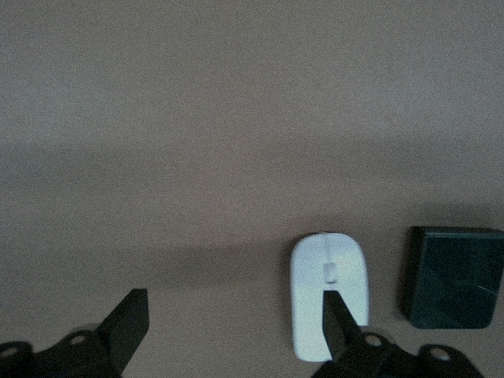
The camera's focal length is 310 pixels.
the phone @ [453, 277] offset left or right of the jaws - Right: 167 millimeters.
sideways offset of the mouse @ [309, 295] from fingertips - Right: 51 millimeters.
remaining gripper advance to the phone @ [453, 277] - 74 millimeters.
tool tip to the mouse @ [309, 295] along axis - 59 millimeters.
